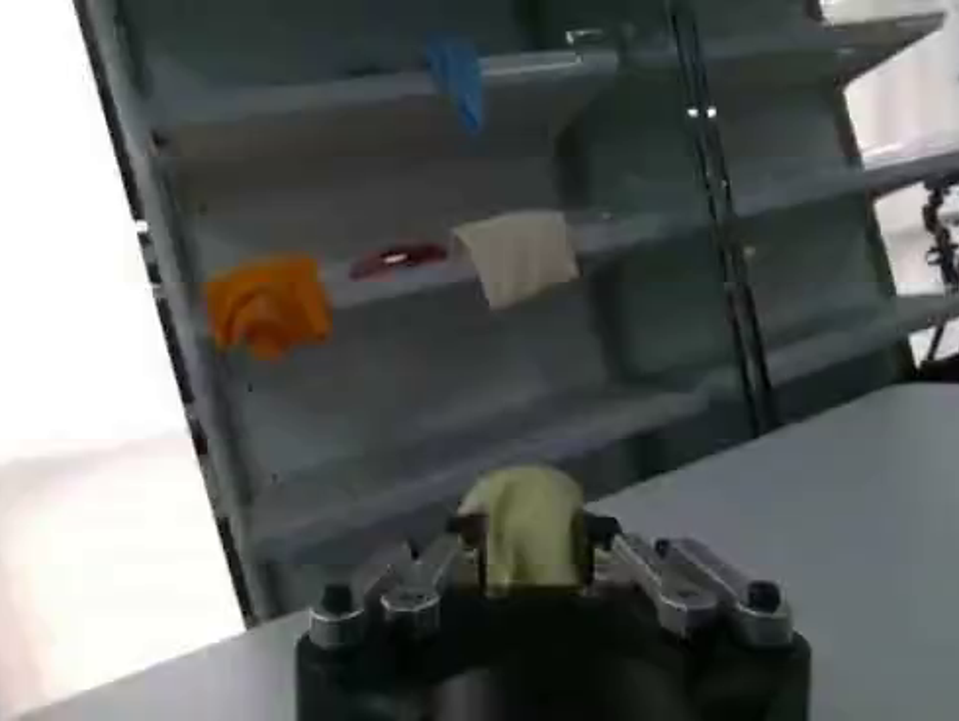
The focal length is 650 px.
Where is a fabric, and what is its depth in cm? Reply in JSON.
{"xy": [517, 243], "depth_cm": 117.0}
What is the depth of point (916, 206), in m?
1.937
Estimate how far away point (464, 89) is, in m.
1.146
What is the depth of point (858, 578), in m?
0.381
